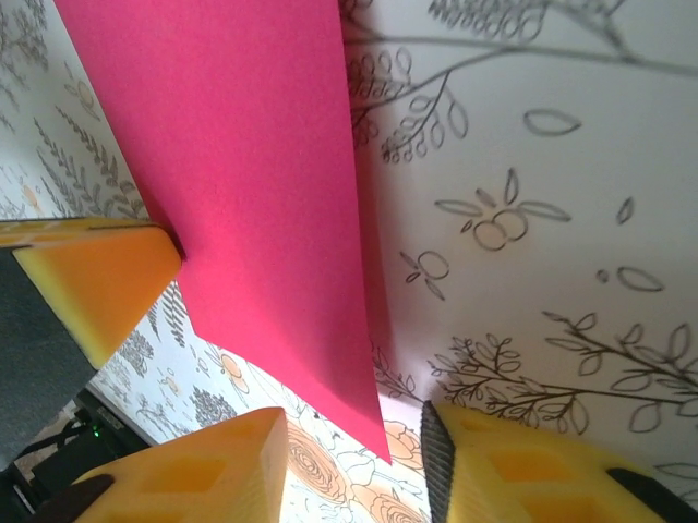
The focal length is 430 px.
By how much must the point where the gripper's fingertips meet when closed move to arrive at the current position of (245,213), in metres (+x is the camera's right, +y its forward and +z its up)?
(-0.026, 0.007, 0.047)

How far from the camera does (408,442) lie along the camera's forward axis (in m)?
0.106

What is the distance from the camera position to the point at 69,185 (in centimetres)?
17.5

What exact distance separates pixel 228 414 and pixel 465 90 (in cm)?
16.8

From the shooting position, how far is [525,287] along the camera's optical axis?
0.217 ft

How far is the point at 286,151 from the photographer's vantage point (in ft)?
0.271

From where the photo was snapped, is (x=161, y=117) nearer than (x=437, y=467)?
No

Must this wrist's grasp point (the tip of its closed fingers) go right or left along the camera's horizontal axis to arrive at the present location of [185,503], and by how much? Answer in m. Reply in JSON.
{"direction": "left", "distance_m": 0.024}

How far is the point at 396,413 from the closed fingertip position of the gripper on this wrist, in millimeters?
15

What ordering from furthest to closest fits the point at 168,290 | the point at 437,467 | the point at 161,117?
the point at 168,290
the point at 161,117
the point at 437,467

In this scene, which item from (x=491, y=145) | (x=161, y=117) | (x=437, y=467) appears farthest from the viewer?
(x=161, y=117)

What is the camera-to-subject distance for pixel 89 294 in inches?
4.12

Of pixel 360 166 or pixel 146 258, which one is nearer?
pixel 360 166

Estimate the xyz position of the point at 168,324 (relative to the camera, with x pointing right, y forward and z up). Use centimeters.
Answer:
(-7.7, 17.7, -2.6)

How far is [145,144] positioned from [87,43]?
3.0 cm

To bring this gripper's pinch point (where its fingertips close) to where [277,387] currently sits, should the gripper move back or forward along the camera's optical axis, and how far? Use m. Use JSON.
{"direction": "forward", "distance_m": 0.046}

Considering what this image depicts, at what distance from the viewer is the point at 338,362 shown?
0.340 feet

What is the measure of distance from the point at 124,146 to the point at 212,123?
0.164 ft

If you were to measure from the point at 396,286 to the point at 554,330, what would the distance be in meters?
0.029

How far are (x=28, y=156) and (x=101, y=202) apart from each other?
6.4 centimetres

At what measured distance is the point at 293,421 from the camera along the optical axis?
0.143 meters

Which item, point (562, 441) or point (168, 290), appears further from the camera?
point (168, 290)

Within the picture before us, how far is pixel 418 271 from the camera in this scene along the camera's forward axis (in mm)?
79

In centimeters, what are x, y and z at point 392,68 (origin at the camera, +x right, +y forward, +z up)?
(0.6, 6.3, 2.9)

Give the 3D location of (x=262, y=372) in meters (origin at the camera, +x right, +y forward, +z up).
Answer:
(-0.030, 0.141, -0.037)

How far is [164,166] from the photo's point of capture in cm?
11.5
